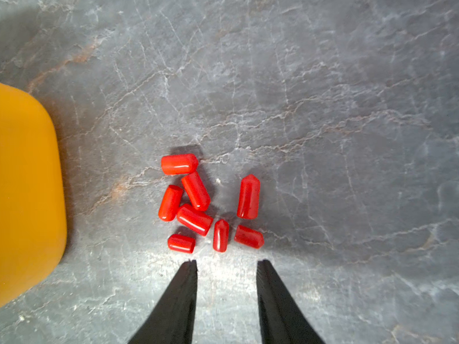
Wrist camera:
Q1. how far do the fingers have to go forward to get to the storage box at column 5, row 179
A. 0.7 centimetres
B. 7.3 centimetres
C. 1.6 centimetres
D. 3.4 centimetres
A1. D

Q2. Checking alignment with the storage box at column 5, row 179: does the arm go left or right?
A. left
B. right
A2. A

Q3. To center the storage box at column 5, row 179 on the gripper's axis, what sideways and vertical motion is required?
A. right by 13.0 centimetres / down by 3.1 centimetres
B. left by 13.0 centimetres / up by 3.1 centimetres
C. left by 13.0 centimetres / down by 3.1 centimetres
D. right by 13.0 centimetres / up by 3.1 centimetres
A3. B

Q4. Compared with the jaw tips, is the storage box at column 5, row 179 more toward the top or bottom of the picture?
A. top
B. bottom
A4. A

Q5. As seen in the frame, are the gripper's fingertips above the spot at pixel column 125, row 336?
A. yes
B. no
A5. A

